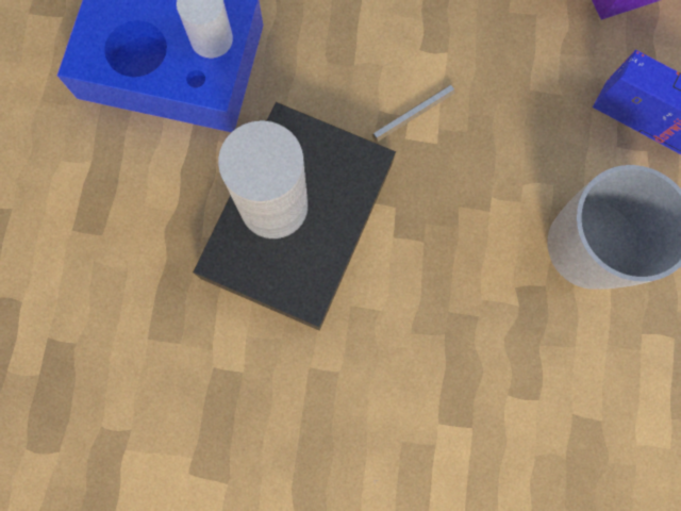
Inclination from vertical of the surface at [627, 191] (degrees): 4
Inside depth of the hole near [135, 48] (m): 0.017
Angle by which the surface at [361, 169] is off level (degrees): 0
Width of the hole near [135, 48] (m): 0.034
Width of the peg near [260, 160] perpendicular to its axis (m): 0.036
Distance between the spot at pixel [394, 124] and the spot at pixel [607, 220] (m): 0.132
